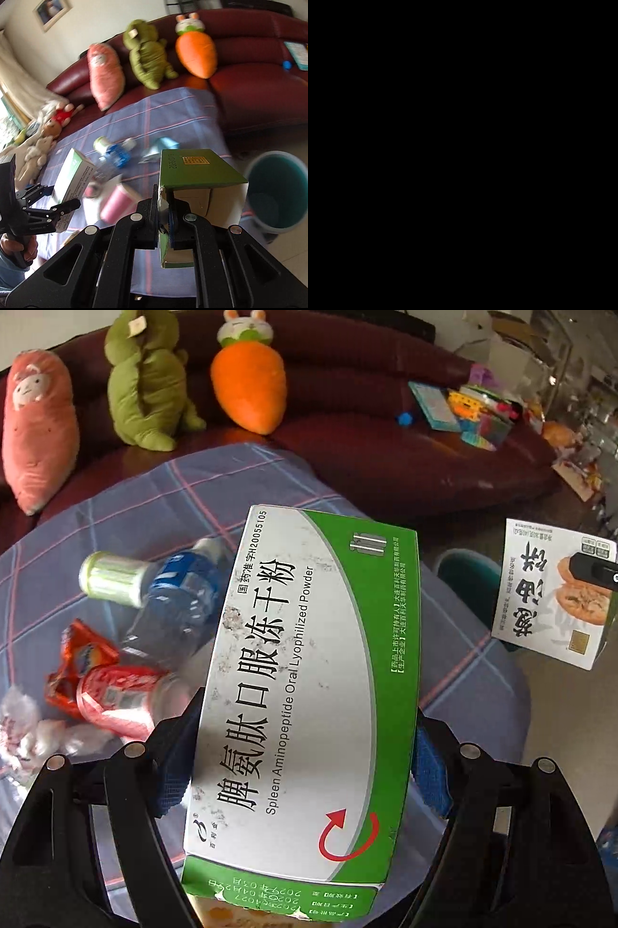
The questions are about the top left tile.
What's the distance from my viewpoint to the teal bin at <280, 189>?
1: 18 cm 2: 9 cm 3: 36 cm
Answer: 3
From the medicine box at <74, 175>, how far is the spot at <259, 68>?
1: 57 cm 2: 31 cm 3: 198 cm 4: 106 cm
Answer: 4
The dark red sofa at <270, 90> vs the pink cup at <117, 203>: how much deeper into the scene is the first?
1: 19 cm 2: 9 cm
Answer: 1
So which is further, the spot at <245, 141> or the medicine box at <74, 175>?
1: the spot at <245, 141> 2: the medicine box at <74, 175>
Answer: 1
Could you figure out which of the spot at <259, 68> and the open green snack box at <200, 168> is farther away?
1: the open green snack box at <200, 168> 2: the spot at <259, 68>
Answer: 2
